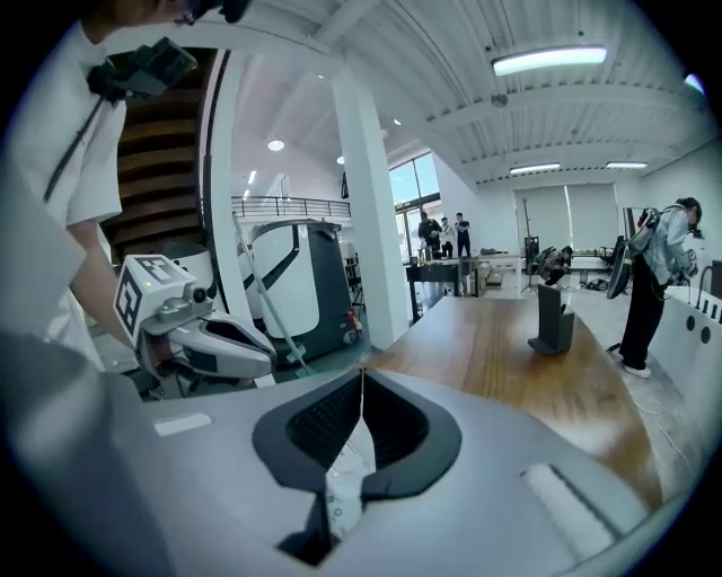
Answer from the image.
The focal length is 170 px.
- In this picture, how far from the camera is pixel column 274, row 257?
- Depth: 1.07 m.
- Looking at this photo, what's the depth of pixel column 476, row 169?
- Around 3.33 m.
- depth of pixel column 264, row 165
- 4.77 m from the camera.
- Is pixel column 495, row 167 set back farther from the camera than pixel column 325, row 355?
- yes
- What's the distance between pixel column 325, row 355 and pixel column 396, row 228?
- I'd say 1.11 m.
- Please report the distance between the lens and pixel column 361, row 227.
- Maybe 1.13 m.
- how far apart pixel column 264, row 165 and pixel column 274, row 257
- Just about 6.22 m.
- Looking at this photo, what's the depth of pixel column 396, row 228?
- Somewhere near 1.14 m.
